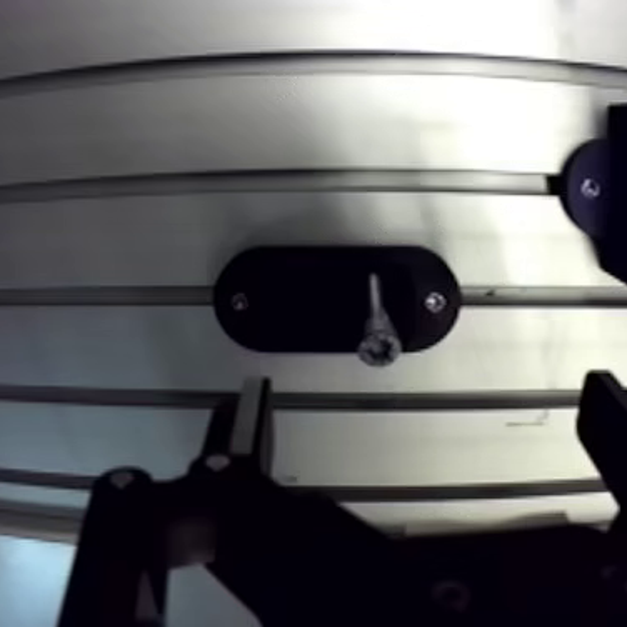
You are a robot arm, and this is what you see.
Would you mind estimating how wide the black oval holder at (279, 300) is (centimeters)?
4.4cm.
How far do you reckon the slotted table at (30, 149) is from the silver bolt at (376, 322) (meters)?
0.172m.
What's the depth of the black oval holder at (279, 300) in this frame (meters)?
0.257m.
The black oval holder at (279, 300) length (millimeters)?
104mm.
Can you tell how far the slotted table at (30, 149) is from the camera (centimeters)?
26.2cm.
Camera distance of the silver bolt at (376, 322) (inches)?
9.2in.
